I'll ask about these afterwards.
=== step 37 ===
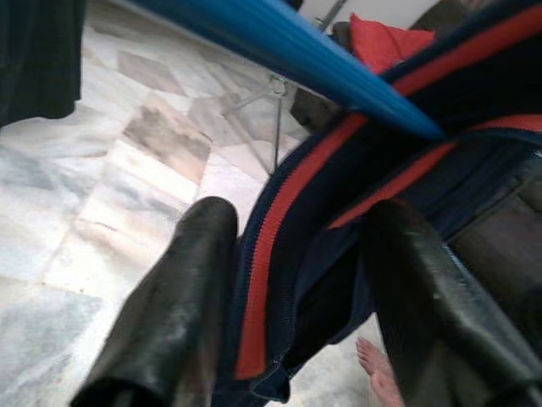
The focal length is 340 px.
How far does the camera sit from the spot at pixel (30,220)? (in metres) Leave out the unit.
0.778
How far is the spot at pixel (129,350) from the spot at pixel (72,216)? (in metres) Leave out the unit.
0.904
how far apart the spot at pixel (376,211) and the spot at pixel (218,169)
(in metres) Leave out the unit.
1.192
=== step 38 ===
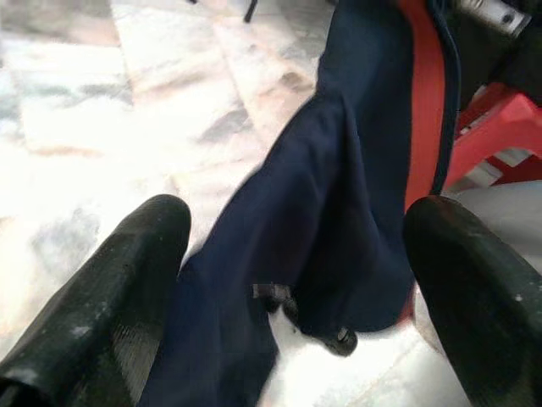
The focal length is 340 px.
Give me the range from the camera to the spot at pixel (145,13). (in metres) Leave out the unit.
1.093
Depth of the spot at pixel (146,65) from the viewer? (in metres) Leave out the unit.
1.001
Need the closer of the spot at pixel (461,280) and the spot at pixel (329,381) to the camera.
spot at pixel (461,280)
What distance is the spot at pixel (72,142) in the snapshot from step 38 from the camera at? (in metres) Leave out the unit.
0.838
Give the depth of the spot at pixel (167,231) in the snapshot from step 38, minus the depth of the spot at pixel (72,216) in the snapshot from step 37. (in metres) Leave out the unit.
-0.753
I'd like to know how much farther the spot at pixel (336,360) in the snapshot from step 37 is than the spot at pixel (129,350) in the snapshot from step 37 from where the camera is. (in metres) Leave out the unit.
0.894
